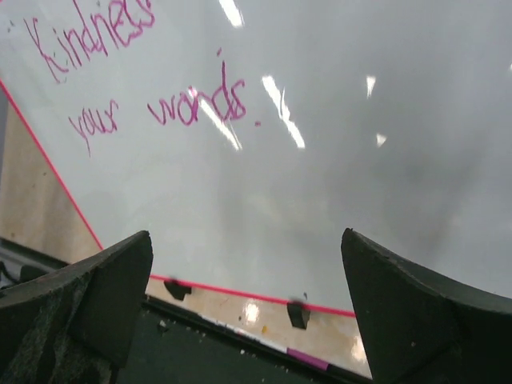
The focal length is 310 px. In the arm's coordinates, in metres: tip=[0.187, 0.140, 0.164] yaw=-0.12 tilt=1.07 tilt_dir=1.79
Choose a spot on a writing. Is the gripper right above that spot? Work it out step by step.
Writing: at (123, 23)
Going straight down, the gripper lands at: (315, 234)
Gap right in the picture ≈ -0.094 m
Gap up in the picture ≈ 0.138 m
Picture right, in the arm's axes = (cos(yaw), sin(yaw)) = (cos(-0.12), sin(-0.12)) = (0.993, -0.120)
Picture up, in the arm's axes = (-sin(yaw), cos(yaw)) = (0.120, 0.993)
Move = gap right · picture right + gap up · picture up = -0.094 · (0.993, -0.120) + 0.138 · (0.120, 0.993) = (-0.077, 0.148) m
New position = tip + move = (0.187, 0.140) + (-0.077, 0.148) = (0.110, 0.288) m
Distance to move = √((-0.077)² + 0.148²) = 0.167 m
Lined up (within 0.02 m)? 0.167 ≥ 0.02, so no
